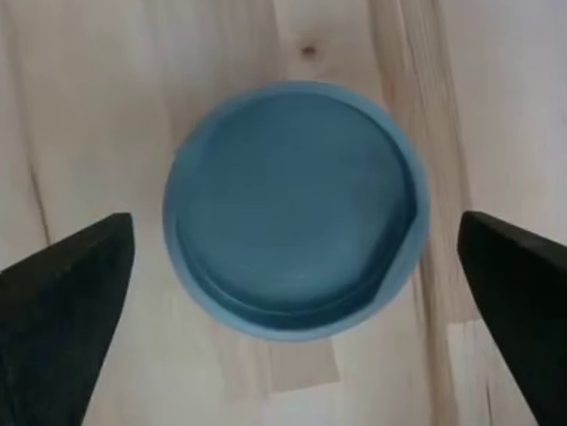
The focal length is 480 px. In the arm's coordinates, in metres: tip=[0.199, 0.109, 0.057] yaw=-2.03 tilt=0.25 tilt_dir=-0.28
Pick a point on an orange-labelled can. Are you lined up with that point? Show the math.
Orange-labelled can: at (296, 207)
Spot straight below the gripper: (306, 233)
Offset right in the picture ~ -0.002 m
Offset up in the picture ~ 0.007 m
Picture right, in the arm's axes = (cos(yaw), sin(yaw)) = (cos(-2.03), sin(-2.03)) = (-0.443, -0.896)
Picture up, in the arm's axes = (-sin(yaw), cos(yaw)) = (0.896, -0.443)
Move = offset right * picture right + offset up * picture up = -0.002 * (-0.443, -0.896) + 0.007 * (0.896, -0.443) = (0.007, -0.001) m
New position = tip + move = (0.199, 0.109) + (0.007, -0.001) = (0.206, 0.108) m
Length of the move = sqrt(0.007**2 + (-0.001)**2) = 0.007 m
Lined up (within 0.02 m)? 0.007 < 0.02, so yes
